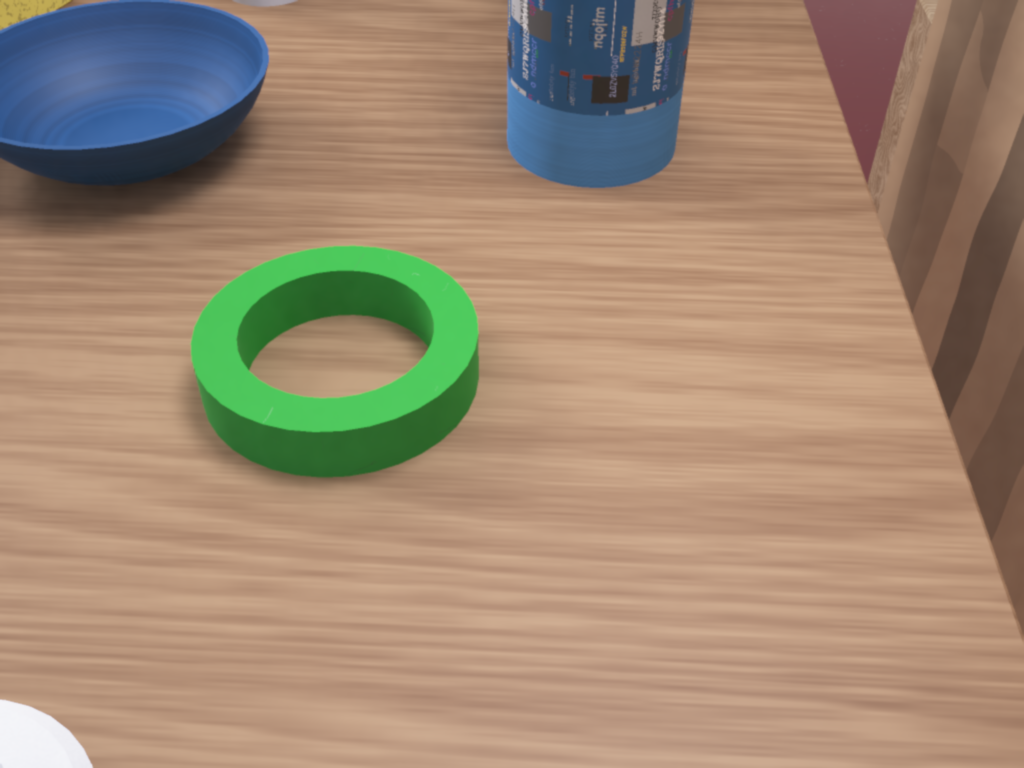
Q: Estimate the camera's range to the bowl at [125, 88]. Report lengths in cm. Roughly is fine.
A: 60 cm
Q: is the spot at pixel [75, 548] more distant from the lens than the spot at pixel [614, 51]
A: no
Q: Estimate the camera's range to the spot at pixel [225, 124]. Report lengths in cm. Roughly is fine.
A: 52 cm
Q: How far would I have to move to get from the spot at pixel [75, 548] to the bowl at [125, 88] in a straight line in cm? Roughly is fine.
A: 31 cm
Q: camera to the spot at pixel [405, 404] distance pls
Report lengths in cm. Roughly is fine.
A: 40 cm
